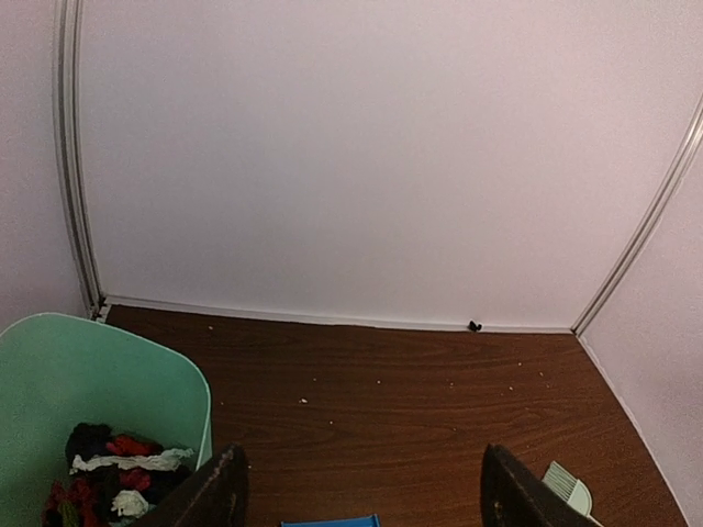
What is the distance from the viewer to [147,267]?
0.591m

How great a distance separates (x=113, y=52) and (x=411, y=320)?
28.85 inches

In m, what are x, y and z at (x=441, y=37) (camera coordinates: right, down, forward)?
(0.116, -0.343, 0.454)

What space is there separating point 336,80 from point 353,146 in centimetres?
10.5

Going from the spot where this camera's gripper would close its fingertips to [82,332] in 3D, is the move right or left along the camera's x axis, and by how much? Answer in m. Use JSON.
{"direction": "left", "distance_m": 0.243}

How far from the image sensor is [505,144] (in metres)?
0.576

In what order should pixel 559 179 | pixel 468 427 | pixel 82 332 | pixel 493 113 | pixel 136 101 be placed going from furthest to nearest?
pixel 559 179
pixel 468 427
pixel 493 113
pixel 136 101
pixel 82 332

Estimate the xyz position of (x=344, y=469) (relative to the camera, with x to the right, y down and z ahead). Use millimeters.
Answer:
(-23, 275, 474)

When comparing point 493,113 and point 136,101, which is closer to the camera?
point 136,101

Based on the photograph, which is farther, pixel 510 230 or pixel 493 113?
pixel 510 230

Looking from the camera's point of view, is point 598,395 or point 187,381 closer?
point 187,381

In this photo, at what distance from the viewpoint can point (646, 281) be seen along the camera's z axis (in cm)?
73.9

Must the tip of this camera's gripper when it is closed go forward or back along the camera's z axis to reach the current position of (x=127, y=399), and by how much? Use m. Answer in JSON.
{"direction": "forward", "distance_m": 0.211}

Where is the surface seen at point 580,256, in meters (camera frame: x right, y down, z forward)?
(0.521, -0.043, 0.774)

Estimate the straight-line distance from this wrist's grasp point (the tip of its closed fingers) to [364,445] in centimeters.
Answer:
46.8

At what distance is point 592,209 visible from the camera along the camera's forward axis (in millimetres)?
693

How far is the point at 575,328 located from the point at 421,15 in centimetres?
88.7

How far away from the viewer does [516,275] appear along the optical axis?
2.514ft

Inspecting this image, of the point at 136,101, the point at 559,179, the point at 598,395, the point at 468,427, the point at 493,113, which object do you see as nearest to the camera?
the point at 136,101

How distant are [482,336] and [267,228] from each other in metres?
0.517

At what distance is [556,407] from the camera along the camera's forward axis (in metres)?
0.661

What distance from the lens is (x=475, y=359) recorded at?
2.391ft

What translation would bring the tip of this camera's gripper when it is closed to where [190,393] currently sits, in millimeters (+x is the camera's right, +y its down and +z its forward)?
(-140, 44, 177)

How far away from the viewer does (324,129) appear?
1.690 ft

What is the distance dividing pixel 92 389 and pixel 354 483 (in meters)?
0.355

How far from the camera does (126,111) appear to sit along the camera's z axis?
431 millimetres

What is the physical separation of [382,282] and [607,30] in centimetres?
65.0
